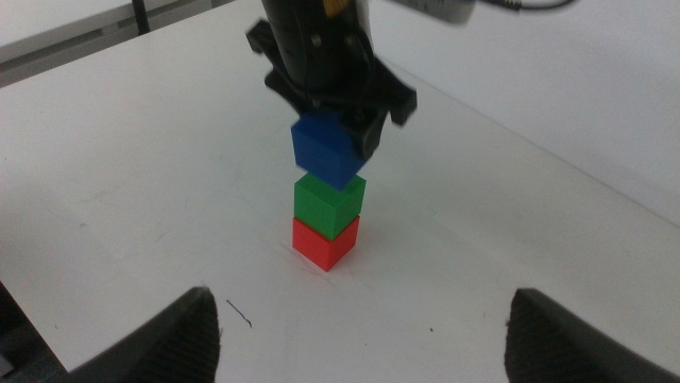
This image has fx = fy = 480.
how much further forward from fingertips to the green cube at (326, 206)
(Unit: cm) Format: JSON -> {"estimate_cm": 31.3}
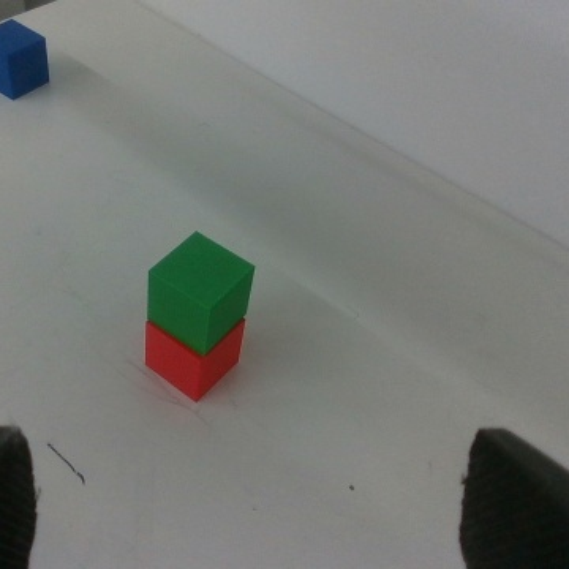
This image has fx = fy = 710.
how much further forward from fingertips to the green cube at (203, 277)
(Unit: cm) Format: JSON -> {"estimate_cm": 32.6}
